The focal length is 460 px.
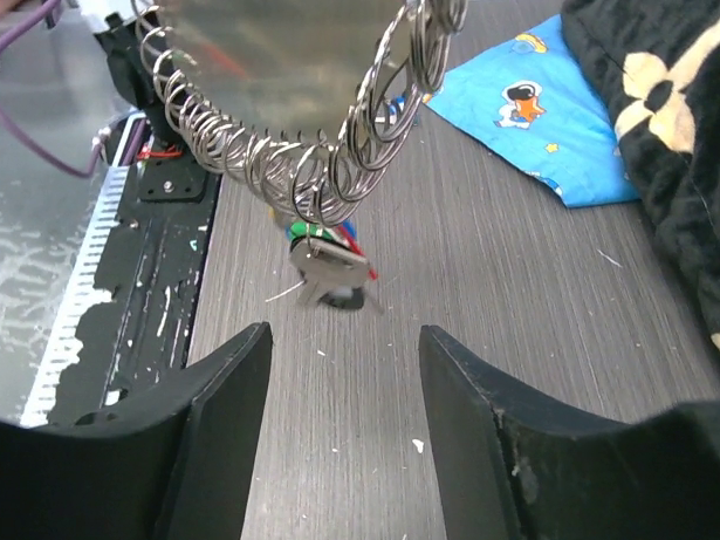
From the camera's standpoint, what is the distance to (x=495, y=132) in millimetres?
497

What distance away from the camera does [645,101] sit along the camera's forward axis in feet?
1.377

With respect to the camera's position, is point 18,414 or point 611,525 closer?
point 611,525

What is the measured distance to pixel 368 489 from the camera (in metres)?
0.329

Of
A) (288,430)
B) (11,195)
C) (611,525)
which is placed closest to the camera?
(611,525)

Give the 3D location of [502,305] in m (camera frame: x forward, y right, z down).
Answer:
(0.400, 0.123, 0.031)

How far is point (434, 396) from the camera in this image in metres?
0.126

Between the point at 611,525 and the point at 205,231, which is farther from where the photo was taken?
the point at 205,231

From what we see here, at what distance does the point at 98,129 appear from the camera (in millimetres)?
547

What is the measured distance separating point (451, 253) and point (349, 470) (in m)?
0.209

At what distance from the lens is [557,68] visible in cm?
53.7

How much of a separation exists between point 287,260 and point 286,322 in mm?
64

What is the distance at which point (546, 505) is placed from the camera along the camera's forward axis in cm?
6.0

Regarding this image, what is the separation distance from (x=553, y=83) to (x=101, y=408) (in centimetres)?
56.1

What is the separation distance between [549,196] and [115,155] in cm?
47.6

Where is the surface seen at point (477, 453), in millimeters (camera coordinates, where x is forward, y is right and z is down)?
(85, 22, 34)

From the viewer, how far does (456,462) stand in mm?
103

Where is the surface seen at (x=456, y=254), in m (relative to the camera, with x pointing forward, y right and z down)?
(0.428, 0.089, -0.014)

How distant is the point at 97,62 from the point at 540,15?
1.963 feet

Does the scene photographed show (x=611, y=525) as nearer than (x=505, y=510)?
Yes

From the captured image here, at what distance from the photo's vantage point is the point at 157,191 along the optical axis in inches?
18.89

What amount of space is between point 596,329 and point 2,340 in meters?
0.520

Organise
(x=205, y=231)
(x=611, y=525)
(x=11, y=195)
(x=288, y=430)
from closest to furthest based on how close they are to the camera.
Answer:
1. (x=611, y=525)
2. (x=288, y=430)
3. (x=205, y=231)
4. (x=11, y=195)
